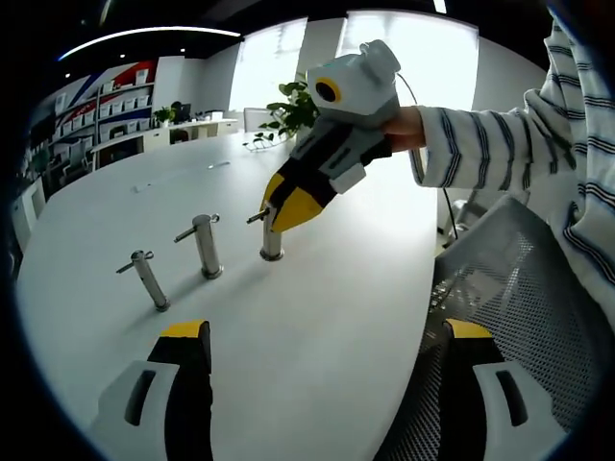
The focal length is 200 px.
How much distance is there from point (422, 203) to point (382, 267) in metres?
0.350

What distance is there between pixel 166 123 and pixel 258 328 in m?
3.479

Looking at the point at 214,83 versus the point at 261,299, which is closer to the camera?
the point at 261,299

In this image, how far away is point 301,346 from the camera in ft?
0.495

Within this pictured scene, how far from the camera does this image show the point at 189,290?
169 millimetres

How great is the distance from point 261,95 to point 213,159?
331.9 centimetres

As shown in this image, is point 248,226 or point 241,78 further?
point 241,78

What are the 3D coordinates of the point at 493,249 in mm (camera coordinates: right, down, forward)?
(230, 19, 200)

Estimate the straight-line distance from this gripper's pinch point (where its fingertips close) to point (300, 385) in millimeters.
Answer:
58

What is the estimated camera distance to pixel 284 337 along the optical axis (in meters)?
0.155

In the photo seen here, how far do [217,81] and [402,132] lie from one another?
202.86 inches

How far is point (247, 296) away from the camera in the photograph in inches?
7.22

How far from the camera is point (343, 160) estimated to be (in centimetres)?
16.9

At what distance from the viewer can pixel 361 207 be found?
1.324 ft

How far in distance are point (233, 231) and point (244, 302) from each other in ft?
0.396

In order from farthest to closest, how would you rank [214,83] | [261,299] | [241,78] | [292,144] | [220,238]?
[214,83], [241,78], [292,144], [220,238], [261,299]

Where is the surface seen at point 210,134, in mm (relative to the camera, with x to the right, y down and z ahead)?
(-1809, -1636, 2663)

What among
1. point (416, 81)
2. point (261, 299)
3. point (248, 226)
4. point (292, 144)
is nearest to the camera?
point (261, 299)

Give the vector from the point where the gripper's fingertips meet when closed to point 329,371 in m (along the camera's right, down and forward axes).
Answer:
(0.002, 0.050, 0.020)

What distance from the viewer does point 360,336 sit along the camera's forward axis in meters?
0.167

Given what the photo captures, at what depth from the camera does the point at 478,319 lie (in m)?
0.162

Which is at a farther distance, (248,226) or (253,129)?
(253,129)

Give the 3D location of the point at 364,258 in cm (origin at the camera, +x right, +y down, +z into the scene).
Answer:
(5.7, 3.2, 26.6)

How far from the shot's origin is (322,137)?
187 mm

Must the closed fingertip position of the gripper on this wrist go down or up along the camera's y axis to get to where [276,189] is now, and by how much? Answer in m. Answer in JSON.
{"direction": "up", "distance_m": 0.103}

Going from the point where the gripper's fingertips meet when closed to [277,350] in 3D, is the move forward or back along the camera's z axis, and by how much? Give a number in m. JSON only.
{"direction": "forward", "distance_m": 0.028}

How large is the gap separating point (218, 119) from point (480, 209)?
12.986 feet
